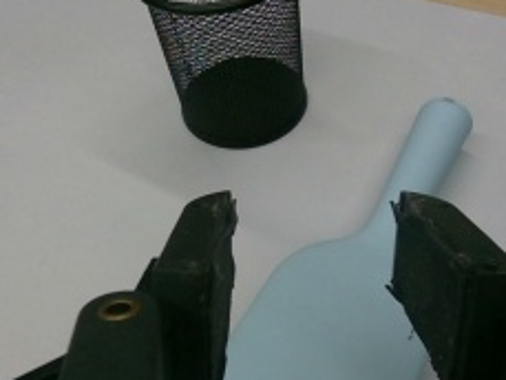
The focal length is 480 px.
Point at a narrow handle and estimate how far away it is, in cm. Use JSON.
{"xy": [440, 129], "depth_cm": 25.2}
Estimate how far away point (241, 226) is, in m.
0.262
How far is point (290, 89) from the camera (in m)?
0.282
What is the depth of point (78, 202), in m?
0.281
